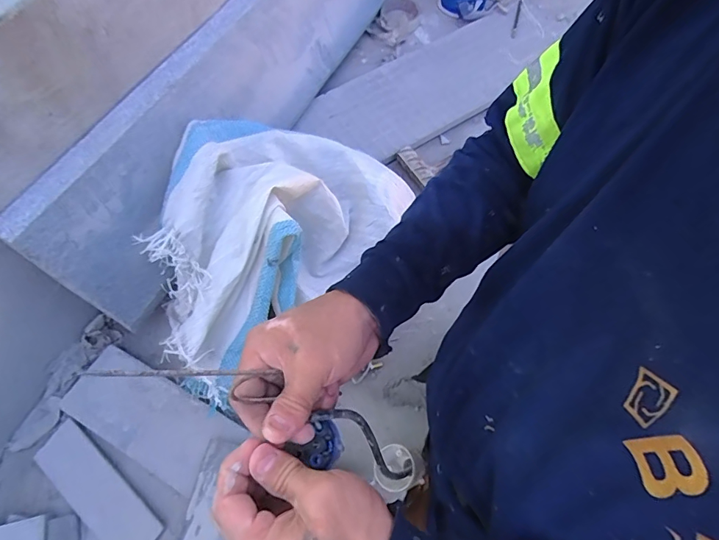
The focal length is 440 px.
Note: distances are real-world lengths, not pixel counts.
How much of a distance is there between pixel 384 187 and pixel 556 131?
12.03 inches

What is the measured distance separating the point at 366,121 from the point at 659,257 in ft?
2.008

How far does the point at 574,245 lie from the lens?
0.238 m

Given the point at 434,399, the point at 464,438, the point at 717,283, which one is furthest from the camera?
the point at 434,399

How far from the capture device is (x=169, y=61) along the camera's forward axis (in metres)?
0.521

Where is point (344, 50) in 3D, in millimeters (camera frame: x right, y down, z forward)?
(-27, -395, 788)

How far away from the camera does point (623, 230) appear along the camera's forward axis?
0.211 m

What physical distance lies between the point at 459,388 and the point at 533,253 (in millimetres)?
143

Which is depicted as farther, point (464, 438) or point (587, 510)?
point (464, 438)

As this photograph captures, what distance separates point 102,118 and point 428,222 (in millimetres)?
377

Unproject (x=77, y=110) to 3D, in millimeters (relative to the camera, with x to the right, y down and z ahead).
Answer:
(-287, -162, 446)

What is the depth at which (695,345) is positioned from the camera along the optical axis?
174 millimetres

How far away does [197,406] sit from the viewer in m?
0.543

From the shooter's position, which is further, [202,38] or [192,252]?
[202,38]

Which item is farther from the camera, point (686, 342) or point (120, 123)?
point (120, 123)

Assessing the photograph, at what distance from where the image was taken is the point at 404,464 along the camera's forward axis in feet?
1.705

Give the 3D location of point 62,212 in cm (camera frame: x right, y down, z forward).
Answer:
(-30.1, -5.8, 44.3)

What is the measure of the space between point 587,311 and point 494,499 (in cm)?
15.4

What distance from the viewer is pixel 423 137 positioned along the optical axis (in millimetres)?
744

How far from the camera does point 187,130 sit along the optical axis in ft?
1.695

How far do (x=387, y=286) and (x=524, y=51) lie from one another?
28.98 inches

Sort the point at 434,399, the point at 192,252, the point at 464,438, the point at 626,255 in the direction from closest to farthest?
the point at 626,255
the point at 464,438
the point at 434,399
the point at 192,252

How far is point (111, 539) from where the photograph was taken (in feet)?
1.610
